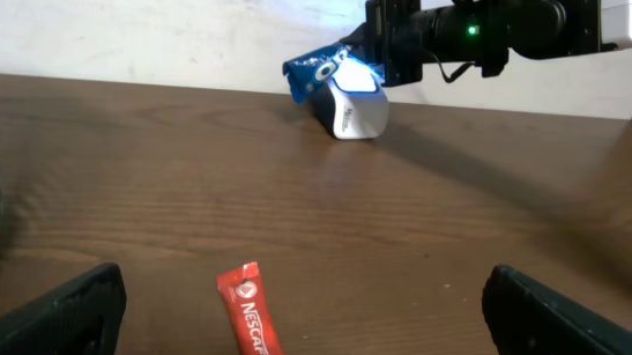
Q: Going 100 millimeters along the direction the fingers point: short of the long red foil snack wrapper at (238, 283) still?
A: yes
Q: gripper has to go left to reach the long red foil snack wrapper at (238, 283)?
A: yes
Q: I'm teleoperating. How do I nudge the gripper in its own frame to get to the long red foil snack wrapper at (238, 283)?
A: 48 millimeters left / 144 millimeters down / 142 millimeters forward
